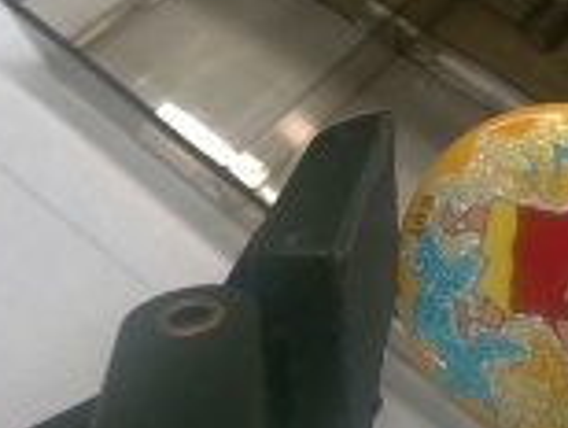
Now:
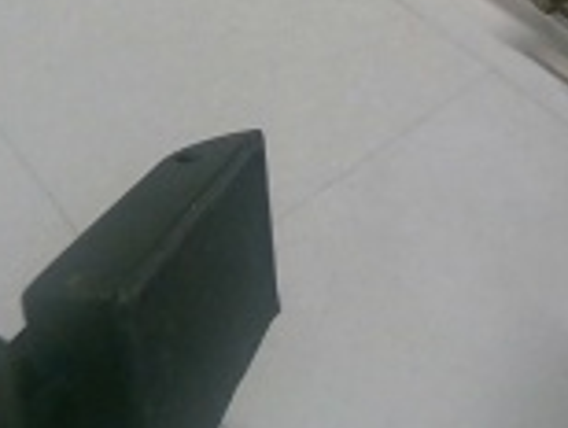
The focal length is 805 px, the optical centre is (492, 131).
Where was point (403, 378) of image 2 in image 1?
out of view
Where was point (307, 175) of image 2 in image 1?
out of view
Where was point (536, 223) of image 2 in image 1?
out of view
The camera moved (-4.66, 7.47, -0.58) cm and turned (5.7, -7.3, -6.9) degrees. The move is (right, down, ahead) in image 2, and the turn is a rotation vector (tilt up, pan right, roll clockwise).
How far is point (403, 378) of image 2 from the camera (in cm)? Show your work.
Match in image 1: out of view, so can't triangulate
Depth ≈ 14.3 cm
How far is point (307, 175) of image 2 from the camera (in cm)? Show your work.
Match in image 1: out of view, so can't triangulate
Depth ≈ 17.1 cm
